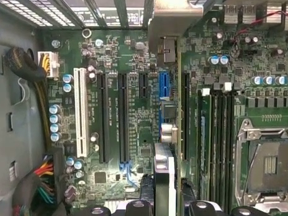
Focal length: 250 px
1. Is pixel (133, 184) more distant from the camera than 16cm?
yep
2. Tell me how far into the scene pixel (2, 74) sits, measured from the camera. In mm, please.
It's about 181mm away.
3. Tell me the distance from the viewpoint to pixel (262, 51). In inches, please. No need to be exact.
Around 10in.
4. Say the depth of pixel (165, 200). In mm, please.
That's 127mm.
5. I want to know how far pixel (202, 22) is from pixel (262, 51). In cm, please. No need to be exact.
Best guess: 7cm.
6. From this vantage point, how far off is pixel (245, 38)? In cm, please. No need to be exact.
Looks like 24cm.
